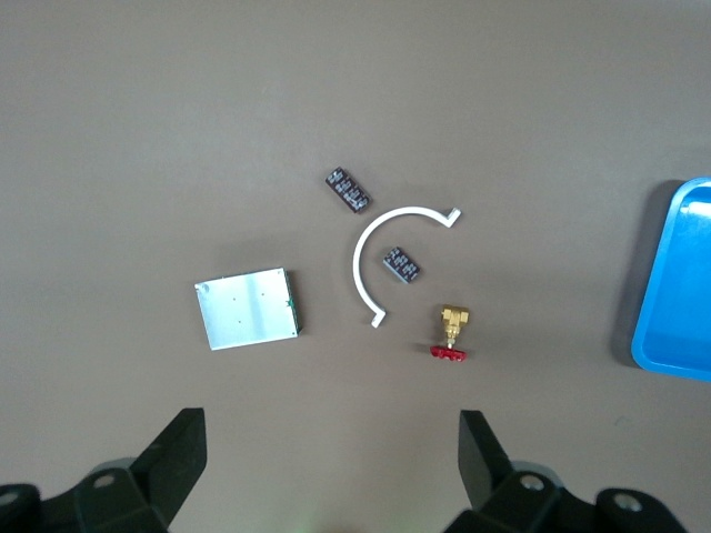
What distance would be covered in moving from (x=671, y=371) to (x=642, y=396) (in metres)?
0.062

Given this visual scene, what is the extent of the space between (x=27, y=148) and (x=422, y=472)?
76.4cm

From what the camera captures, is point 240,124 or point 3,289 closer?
point 240,124

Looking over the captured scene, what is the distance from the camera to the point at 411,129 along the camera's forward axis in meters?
0.587

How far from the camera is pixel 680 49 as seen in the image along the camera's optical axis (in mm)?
550

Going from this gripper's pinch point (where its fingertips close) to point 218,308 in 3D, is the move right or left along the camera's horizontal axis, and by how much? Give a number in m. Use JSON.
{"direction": "left", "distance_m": 0.187}

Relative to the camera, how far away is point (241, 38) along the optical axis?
58.5 centimetres

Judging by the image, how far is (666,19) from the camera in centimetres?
54.7

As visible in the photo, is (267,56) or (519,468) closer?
(519,468)

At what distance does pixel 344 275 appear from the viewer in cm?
62.3

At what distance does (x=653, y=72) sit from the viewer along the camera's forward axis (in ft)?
1.824

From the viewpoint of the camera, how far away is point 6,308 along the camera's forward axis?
2.182 ft

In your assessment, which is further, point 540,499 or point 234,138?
point 234,138

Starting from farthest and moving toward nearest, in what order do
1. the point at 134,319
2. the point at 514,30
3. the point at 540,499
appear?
the point at 134,319, the point at 514,30, the point at 540,499

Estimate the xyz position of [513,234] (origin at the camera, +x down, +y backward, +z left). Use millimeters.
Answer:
(-51, -598, -215)

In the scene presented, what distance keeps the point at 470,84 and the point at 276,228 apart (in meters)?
0.331

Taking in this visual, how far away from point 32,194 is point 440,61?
622 mm

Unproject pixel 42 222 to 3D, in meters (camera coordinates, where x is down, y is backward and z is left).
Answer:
(-0.073, -0.641, 0.476)

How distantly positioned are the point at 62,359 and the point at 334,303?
1.453ft

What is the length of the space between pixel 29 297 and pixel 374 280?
53.5 cm

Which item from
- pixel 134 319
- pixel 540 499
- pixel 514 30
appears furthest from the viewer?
pixel 134 319

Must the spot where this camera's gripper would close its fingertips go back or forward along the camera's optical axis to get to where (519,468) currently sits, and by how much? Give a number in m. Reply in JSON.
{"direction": "back", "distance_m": 0.051}

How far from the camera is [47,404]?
2.248ft

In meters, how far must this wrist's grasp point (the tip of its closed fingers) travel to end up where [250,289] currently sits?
0.456

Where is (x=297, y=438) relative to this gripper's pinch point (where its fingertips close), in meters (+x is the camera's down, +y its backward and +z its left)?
(0.197, -0.501, 0.086)

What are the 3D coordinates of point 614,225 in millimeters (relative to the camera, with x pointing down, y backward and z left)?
(-62, -587, -351)

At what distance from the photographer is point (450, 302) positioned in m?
0.618
